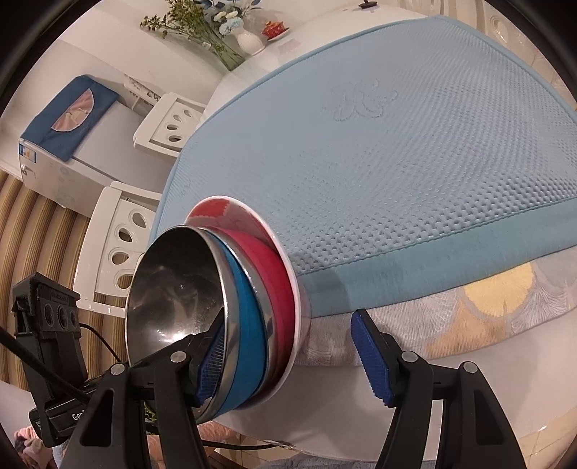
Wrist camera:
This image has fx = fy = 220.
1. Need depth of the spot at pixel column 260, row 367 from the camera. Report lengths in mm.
about 95 mm
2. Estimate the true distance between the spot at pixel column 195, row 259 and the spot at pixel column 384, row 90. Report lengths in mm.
about 260 mm
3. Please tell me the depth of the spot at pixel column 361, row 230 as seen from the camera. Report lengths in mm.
about 159 mm
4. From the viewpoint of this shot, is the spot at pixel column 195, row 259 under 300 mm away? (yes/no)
yes
